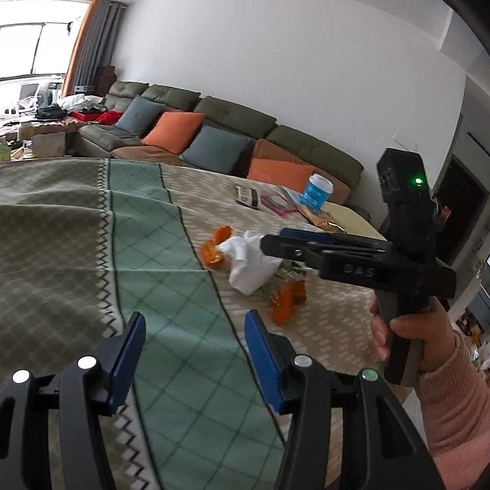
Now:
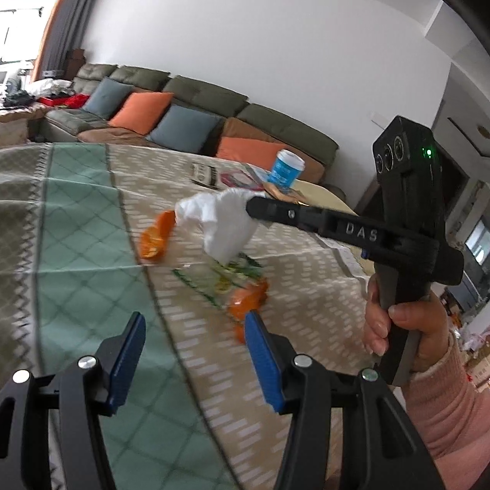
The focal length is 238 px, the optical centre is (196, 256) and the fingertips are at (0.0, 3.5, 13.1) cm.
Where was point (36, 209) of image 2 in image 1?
[107, 217]
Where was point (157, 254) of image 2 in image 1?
[219, 261]
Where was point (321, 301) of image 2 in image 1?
[349, 307]
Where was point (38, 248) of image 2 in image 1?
[112, 250]
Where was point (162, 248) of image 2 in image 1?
[223, 256]
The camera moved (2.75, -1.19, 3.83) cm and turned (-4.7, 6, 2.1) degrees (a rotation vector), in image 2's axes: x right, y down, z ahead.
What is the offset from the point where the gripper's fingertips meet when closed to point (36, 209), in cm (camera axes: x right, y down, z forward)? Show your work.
Match in image 1: (107, 217)
Lens distortion: too large to triangulate
Estimated depth ≈ 17.1 cm
Right of the camera ≈ -14.1 cm
Down from the camera ≈ -4.1 cm
Offset = (right, down, depth) − fingertips = (-14.1, -4.1, 17.1) − (0.0, 3.5, 13.1) = (-14.1, -7.6, 4.0) cm
Between the fingers? no
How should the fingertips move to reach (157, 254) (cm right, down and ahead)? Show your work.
Match in image 1: (219, 261)
Lens distortion: small
Without the rotation = (219, 261) rotated by (4.7, -6, -2.1) degrees = (194, 241)
Parallax in x = 194 − 157 = 37 px
Pixels from centre = 194 − 196 = -2 px
Depth = (focal length × move right − pixels from centre × move ahead) ÷ parallax = (238 × 2.75 − (-2) × 3.83) ÷ 37 = (654.5 − (-7.66)) ÷ 37 = 662.16 ÷ 37 = 17.9 cm
Right of the camera = (x − centre x) × depth ÷ focal length = (157 − 196) × 17.9 ÷ 238 = -2.9 cm
Down from the camera = (y − centre y) × depth ÷ focal length = (254 − 256) × 17.9 ÷ 238 = -0.2 cm
Offset = (right, down, depth) − fingertips = (-2.9, -0.2, 17.9) − (0.0, 3.5, 13.1) = (-2.9, -3.7, 4.8) cm
Between the fingers? no
